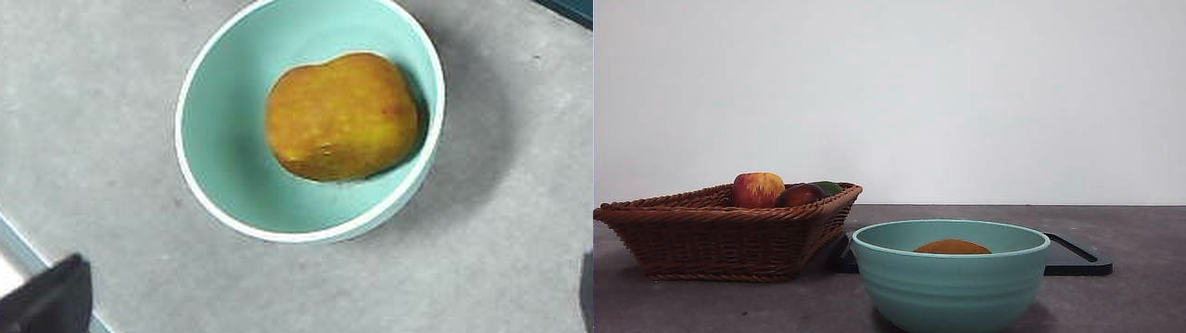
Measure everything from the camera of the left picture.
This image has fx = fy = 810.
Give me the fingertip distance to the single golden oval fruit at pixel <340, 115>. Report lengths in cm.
Roughly 22.7 centimeters.
